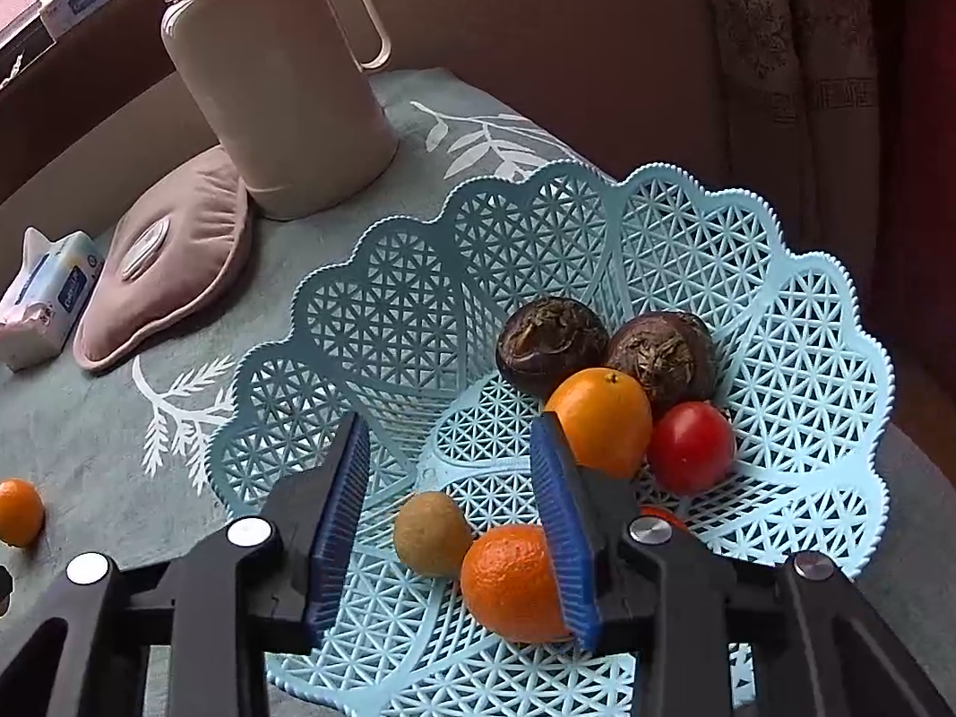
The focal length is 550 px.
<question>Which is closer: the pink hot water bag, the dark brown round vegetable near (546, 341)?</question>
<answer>The dark brown round vegetable.</answer>
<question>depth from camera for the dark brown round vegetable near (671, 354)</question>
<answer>About 6.8 in.</answer>
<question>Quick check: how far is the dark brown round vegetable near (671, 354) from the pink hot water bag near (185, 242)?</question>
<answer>About 12.2 in.</answer>
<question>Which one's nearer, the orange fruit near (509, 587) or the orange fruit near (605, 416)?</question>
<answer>The orange fruit near (509, 587).</answer>
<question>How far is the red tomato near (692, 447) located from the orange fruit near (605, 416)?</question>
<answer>About 1.2 in.</answer>
